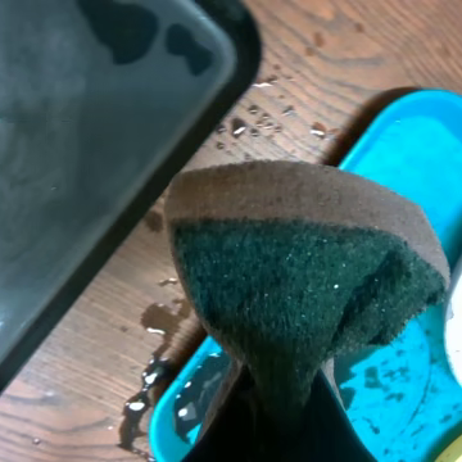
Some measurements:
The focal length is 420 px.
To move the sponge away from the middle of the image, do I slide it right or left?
Right
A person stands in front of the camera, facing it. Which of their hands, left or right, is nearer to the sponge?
Left
